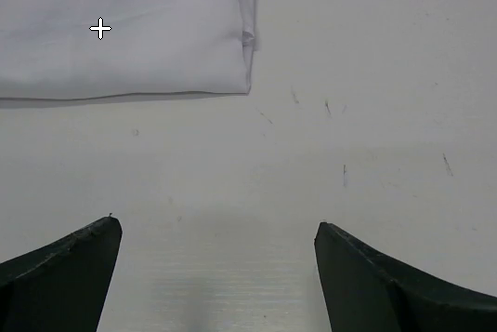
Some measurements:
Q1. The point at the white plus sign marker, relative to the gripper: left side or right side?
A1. left

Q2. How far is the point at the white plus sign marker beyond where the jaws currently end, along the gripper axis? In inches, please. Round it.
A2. 8 in

